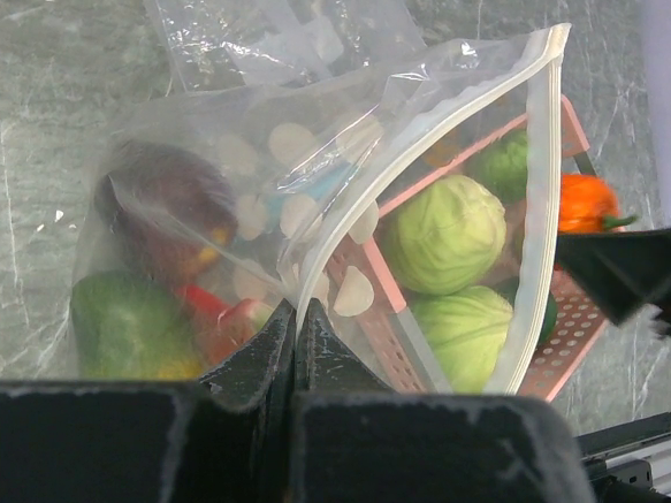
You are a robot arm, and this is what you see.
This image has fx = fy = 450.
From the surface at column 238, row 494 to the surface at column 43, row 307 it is 26 centimeters.
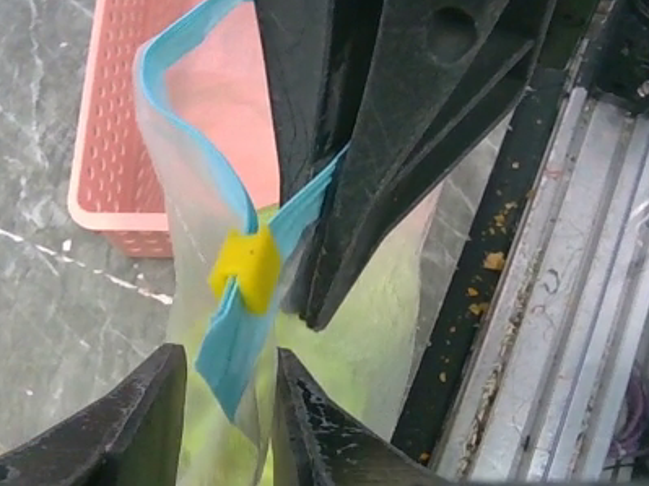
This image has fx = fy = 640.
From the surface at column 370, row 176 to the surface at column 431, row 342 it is 32 centimeters.
